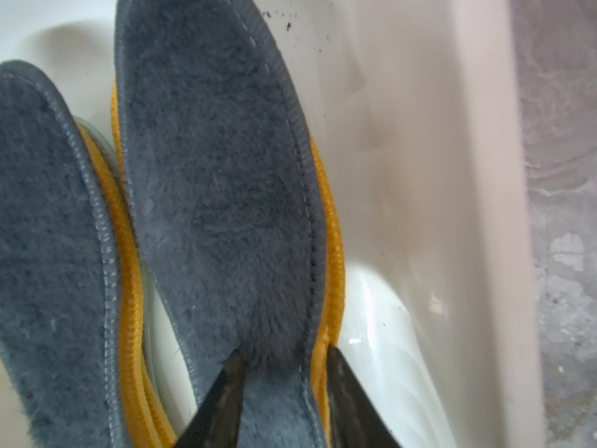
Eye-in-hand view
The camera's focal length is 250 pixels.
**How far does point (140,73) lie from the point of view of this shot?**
8.3 centimetres.

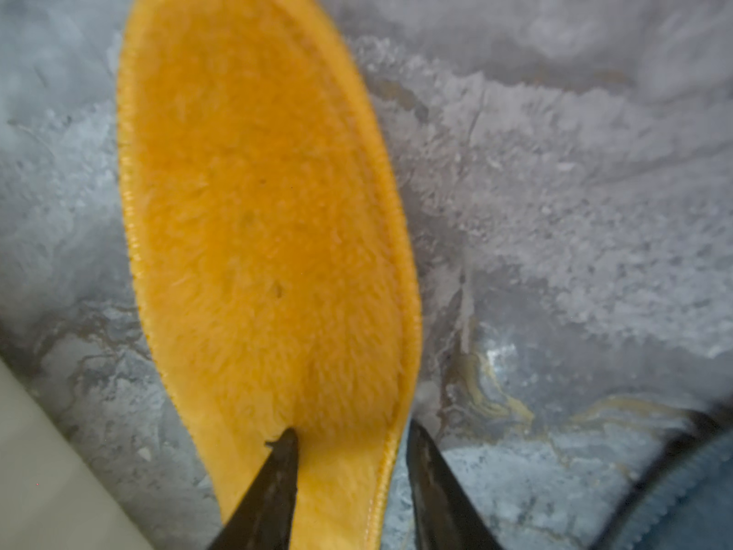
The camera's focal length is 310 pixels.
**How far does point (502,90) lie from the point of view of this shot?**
6.7 centimetres.

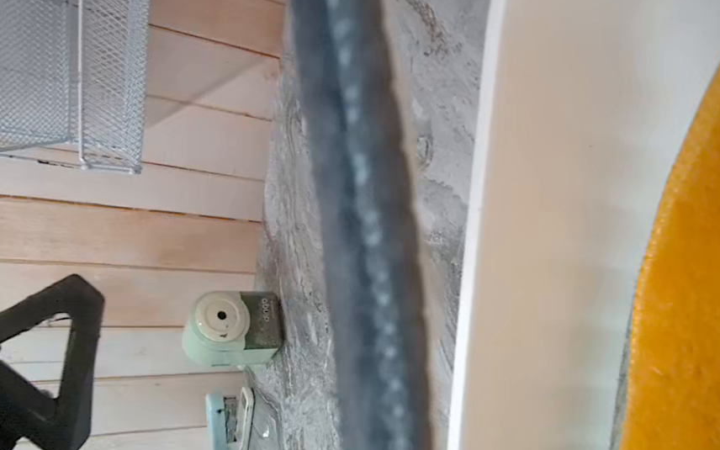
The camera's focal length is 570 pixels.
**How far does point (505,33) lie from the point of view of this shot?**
19.2 centimetres.

